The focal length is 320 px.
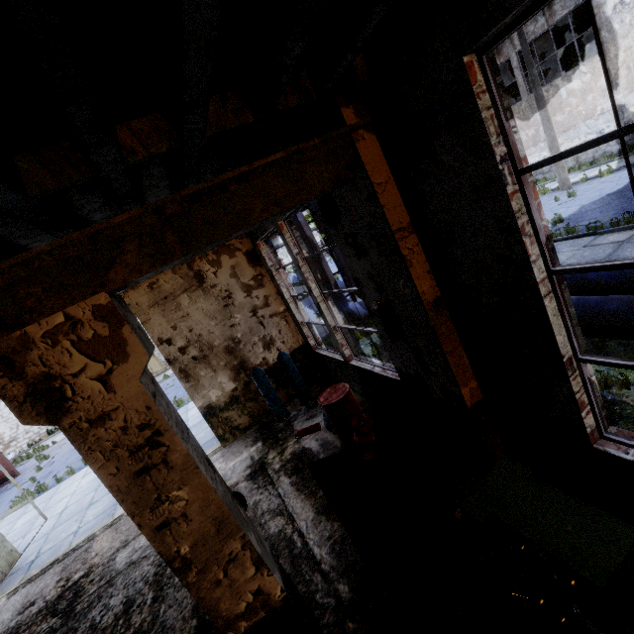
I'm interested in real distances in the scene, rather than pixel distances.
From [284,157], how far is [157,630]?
6.05m

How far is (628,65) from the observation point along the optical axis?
51.7ft

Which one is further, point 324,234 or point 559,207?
point 559,207

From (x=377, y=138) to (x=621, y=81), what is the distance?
2257 centimetres

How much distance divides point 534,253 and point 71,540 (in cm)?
1097

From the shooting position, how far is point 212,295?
787cm

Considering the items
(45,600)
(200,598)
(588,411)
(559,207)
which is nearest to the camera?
(200,598)

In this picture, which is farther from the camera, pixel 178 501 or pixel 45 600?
pixel 45 600

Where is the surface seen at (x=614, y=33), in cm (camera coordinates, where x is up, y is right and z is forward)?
(1395, 1464, 1559)

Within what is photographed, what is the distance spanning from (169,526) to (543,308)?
3275 mm

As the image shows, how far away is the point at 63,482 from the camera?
11.8m

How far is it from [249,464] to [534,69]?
827 inches

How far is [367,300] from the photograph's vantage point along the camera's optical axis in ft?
15.3

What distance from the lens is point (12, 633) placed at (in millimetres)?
5527

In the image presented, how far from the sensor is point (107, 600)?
17.0 ft

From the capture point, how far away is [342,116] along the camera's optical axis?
9.23 feet

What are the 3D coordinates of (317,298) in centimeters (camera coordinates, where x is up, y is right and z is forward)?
(37, 1, 635)

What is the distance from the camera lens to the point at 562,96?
18.4 metres

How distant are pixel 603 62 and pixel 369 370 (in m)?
22.4

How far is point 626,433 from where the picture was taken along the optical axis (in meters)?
2.66

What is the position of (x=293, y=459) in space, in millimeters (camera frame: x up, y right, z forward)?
(-2820, -462, 6289)

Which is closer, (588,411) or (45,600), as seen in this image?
(588,411)

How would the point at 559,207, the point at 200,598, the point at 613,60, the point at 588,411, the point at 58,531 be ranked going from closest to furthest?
the point at 200,598 → the point at 588,411 → the point at 58,531 → the point at 559,207 → the point at 613,60
